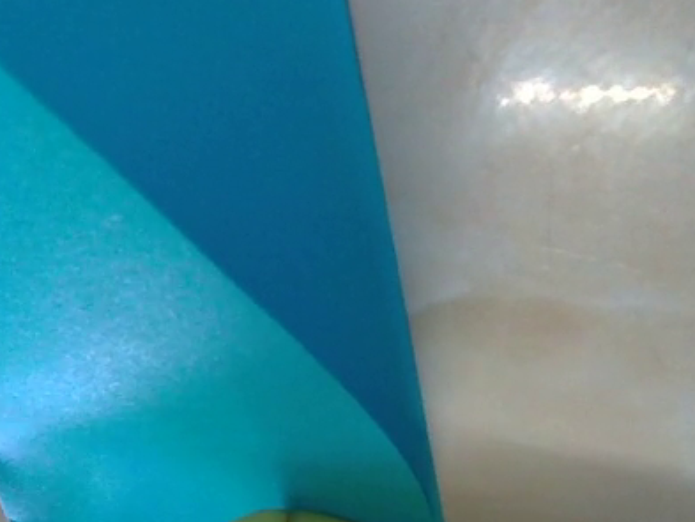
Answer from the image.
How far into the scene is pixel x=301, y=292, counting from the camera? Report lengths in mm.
Estimated at 77 mm.
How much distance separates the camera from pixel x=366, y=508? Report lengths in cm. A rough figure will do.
Roughly 8 cm.
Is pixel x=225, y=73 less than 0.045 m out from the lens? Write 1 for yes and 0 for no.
0
